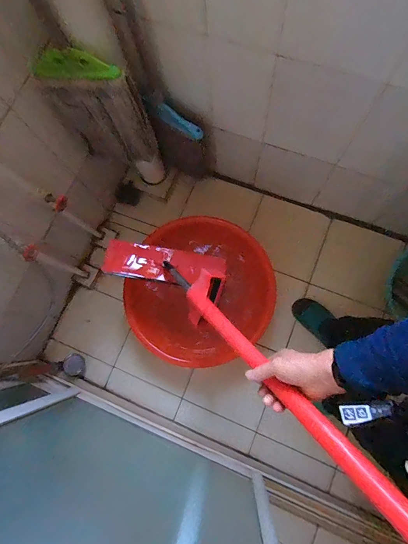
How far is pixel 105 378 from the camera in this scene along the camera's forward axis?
113.0 cm

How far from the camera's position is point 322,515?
0.994 metres

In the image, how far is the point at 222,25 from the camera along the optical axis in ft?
2.265

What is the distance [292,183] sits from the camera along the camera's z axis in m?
1.152

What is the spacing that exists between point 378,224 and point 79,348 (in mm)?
1216

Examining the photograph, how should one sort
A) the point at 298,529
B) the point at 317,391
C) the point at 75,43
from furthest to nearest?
the point at 298,529
the point at 75,43
the point at 317,391

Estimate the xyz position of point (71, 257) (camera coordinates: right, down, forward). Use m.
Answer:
(-0.473, -0.054, 1.116)

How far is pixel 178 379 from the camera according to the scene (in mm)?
1132

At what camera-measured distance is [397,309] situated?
1082mm

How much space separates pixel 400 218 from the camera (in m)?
1.107

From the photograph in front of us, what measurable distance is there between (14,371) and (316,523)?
3.565 feet

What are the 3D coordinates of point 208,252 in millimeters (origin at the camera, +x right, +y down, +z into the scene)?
(15, -70, 1115)

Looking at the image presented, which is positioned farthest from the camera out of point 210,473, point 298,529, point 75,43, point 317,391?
point 298,529

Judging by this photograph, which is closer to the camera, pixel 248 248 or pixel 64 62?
pixel 64 62

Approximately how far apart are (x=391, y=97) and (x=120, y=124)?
66.0 cm

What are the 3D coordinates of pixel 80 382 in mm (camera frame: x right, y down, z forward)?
(-445, 398, 1121)

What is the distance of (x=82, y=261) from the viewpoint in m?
1.181

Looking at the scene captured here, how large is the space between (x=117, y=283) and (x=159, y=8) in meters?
0.877

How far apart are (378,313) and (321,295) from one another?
8.12 inches

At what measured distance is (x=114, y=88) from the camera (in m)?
0.729

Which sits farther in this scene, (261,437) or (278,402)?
(261,437)

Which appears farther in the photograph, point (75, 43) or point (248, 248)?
point (248, 248)

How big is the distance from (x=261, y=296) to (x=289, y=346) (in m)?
0.226
